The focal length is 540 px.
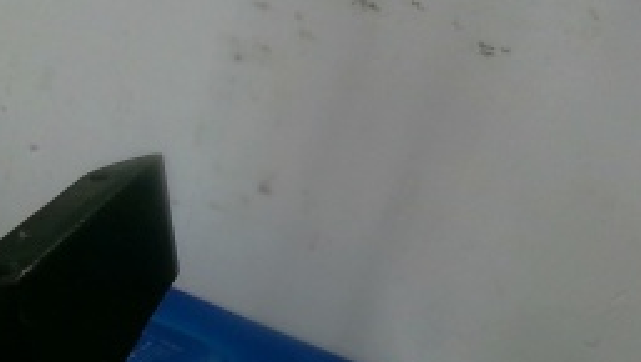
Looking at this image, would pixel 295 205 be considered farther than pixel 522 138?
Yes

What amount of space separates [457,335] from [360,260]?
0.221 feet

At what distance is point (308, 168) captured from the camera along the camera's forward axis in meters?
0.306

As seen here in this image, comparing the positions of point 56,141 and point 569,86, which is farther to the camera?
point 56,141

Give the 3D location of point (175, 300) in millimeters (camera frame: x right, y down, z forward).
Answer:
(-84, 70, 327)

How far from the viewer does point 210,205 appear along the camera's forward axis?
12.81 inches

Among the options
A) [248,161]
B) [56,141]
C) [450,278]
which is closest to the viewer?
[450,278]

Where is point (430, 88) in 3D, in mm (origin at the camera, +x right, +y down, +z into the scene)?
(59, -49, 283)

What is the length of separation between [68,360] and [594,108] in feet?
0.862

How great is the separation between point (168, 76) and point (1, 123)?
12.1 centimetres

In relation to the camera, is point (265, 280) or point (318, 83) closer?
point (318, 83)

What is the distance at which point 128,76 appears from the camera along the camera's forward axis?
32.9 cm

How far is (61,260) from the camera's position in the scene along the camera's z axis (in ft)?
0.234

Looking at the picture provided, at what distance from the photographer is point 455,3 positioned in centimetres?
27.4

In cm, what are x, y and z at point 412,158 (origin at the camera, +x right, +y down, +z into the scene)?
(5.0, -1.2, 29.0)

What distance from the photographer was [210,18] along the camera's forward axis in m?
0.310

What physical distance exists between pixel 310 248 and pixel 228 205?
0.055 meters

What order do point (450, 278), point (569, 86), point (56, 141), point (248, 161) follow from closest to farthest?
point (569, 86), point (450, 278), point (248, 161), point (56, 141)

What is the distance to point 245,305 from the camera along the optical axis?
1.075 feet

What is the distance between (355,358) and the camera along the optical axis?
1.030 feet

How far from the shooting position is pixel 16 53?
0.348m

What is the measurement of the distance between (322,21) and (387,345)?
7.26 inches

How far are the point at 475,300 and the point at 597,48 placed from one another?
146mm
